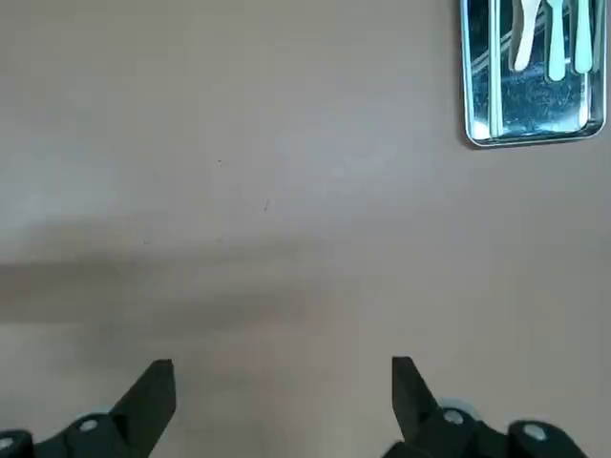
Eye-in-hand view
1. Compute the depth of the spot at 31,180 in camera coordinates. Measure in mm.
Estimated at 570 millimetres.
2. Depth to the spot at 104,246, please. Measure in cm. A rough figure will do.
Its depth is about 58 centimetres.
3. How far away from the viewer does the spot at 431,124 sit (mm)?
Its depth is about 553 millimetres.
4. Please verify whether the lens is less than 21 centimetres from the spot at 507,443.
Yes.
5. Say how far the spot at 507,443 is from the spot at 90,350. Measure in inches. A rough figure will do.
~26 inches
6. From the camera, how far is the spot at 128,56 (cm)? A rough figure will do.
About 55 centimetres from the camera.
